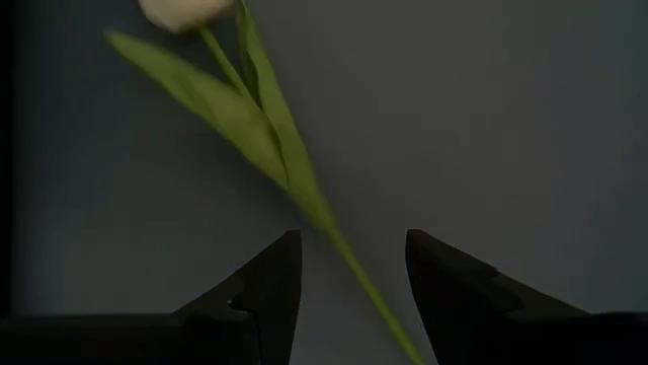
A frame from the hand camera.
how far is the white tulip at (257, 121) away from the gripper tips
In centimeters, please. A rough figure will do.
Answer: About 6 centimeters.
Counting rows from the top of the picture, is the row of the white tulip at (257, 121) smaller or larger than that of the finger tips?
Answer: Smaller.
